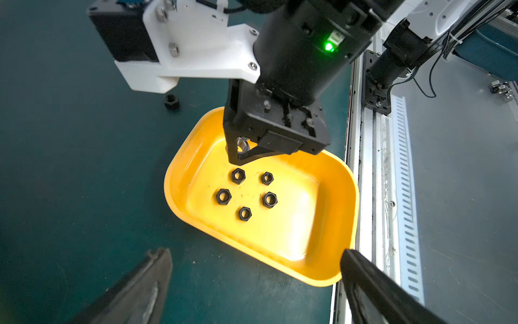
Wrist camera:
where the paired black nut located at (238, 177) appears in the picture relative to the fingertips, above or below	above
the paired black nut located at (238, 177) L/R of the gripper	left
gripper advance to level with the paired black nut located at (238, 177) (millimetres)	184
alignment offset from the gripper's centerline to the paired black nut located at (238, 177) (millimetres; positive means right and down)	[-29, 71]
